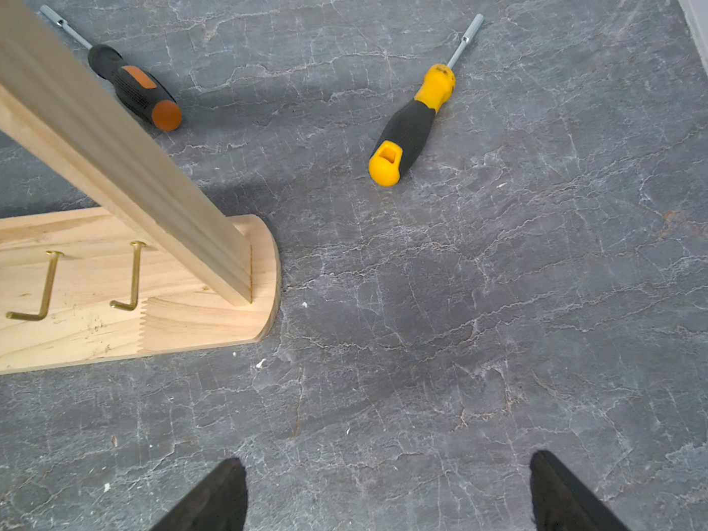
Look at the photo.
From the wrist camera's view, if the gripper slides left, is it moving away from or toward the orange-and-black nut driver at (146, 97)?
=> toward
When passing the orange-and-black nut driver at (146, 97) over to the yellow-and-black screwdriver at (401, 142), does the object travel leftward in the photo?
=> no
